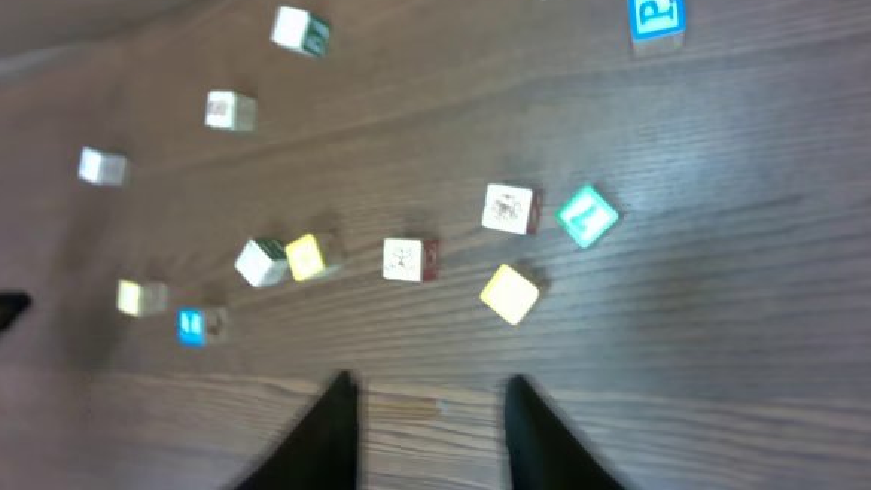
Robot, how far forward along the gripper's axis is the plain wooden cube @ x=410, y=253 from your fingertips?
approximately 236 millimeters
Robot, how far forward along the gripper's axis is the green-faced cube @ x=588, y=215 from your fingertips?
approximately 201 millimeters
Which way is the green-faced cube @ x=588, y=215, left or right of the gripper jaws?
right
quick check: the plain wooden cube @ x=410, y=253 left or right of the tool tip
left
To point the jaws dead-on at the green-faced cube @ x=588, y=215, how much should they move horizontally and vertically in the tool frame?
right: 88 millimeters and down: 50 millimeters
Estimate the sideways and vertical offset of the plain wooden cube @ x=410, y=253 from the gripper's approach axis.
left: 26 millimeters and down: 96 millimeters
